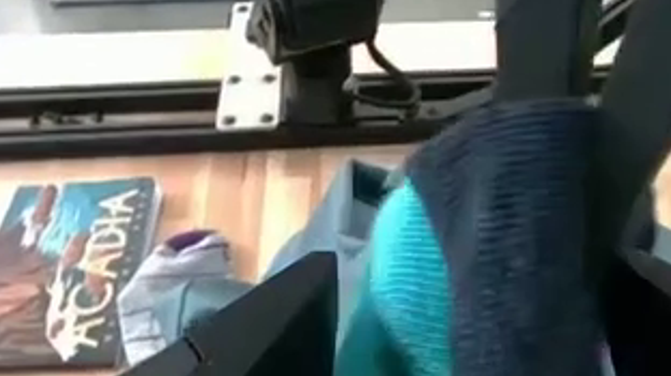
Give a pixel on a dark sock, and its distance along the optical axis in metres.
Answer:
(512,280), 0.083 metres

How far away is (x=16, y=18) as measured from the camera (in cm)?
216.8

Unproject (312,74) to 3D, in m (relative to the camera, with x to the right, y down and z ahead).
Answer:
(-0.017, -0.090, 0.551)

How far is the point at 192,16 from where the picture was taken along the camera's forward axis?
2155mm

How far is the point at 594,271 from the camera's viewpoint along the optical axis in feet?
0.28

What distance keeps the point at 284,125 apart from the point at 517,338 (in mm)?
499

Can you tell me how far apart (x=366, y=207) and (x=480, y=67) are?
27.4 centimetres

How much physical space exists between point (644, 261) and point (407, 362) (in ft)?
0.12

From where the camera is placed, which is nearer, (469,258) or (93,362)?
(469,258)

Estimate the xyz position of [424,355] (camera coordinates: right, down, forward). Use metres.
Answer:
(0.011, 0.021, 0.089)

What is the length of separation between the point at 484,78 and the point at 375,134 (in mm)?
116

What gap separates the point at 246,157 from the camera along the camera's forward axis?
57.8 cm

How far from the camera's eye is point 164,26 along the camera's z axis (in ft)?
6.93

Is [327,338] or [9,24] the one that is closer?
[327,338]

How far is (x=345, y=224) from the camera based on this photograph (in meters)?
0.37

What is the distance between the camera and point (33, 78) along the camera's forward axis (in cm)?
65.3

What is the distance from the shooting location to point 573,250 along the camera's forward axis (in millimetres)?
83

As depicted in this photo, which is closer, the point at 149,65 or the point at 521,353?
the point at 521,353
